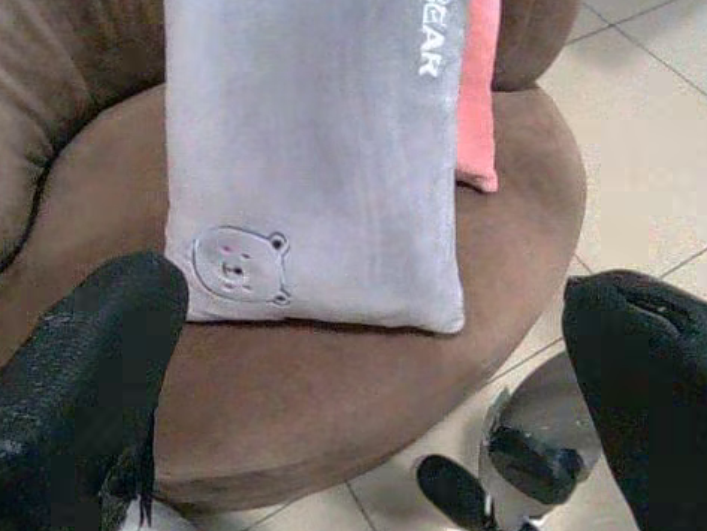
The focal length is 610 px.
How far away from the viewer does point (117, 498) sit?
0.073 metres

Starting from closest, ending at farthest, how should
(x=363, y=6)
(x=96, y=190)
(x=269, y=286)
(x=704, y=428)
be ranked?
(x=704, y=428) < (x=363, y=6) < (x=269, y=286) < (x=96, y=190)

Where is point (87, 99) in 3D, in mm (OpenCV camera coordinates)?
(-325, -203, 721)

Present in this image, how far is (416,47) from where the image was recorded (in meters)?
0.438

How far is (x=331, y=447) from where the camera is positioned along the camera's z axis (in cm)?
57.6

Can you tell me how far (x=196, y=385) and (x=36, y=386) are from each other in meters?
0.515

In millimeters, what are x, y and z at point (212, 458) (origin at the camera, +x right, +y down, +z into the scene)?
(-127, 175, 555)

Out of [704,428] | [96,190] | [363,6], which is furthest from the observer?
[96,190]

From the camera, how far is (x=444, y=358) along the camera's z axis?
1.950 feet

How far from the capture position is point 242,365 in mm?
564

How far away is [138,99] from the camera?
750mm

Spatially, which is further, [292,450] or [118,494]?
[292,450]

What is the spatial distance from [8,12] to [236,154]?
1.098ft

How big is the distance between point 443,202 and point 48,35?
1.546 ft

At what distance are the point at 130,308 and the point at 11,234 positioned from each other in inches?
24.17

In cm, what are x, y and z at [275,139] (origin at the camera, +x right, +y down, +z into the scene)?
(-5.9, -9.6, 46.2)

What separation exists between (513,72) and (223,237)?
1.589 feet

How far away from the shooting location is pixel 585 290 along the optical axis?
97 mm

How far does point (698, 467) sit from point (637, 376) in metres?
0.013

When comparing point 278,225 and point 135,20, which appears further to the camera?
point 135,20

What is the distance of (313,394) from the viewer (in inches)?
22.38

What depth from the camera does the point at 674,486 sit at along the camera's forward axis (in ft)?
0.258

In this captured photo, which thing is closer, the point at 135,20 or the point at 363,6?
the point at 363,6
